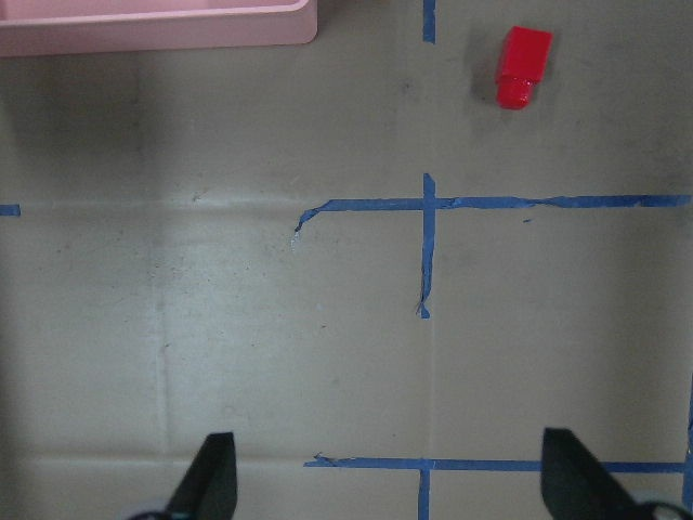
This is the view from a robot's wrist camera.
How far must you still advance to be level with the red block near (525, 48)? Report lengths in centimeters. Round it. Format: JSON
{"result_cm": 25}
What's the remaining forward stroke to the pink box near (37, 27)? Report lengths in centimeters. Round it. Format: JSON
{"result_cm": 22}
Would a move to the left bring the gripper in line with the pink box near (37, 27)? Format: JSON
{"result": true}
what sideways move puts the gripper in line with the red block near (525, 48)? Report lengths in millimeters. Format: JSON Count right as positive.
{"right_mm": 124}
